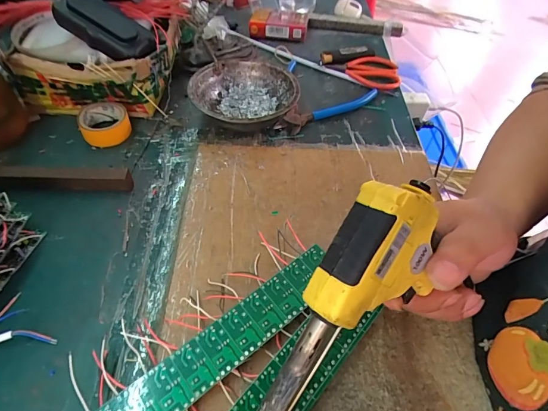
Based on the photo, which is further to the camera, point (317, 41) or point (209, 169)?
point (317, 41)

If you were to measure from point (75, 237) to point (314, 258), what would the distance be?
221 millimetres

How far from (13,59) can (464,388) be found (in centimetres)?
51.9

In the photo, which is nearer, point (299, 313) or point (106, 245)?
point (299, 313)

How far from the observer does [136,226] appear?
33.6 cm

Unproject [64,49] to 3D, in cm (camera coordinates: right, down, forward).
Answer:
(-24.1, -17.8, 39.9)

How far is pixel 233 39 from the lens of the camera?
54.0 cm

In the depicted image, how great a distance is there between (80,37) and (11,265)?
0.844 feet

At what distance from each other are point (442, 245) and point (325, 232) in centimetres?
13.1

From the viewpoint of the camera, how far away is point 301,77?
1.667 feet

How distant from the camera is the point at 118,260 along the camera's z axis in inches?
12.28

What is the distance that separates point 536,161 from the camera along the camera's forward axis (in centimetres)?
31.8

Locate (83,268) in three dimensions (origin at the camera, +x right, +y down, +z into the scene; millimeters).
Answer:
(-167, 55, 306)

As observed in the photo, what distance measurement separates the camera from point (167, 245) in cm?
32.4

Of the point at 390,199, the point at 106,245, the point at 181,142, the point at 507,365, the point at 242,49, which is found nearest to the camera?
the point at 390,199

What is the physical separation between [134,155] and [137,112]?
0.224 feet

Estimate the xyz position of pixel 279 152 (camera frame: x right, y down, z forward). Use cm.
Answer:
(0.5, -6.0, 40.4)

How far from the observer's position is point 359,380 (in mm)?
259

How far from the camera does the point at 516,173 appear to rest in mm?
311

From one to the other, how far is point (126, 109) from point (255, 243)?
0.243 metres

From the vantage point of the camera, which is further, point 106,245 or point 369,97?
point 369,97

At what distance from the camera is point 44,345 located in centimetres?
26.3

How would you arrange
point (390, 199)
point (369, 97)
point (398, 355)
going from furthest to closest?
point (369, 97) → point (398, 355) → point (390, 199)
